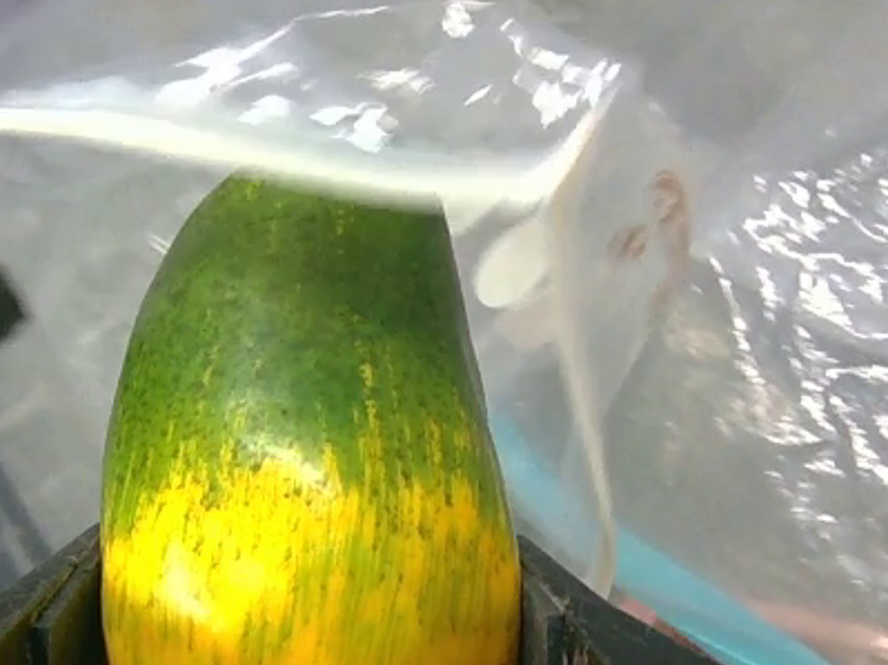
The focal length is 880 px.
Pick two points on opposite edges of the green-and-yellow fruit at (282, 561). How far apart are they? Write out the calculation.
Physical size ~ 5.4 cm
Opposite edges: (105, 561), (517, 561)
Size in the image = 517 - 105 = 412 px
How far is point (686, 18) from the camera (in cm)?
33.6
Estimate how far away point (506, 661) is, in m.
0.115
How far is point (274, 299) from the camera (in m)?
0.118
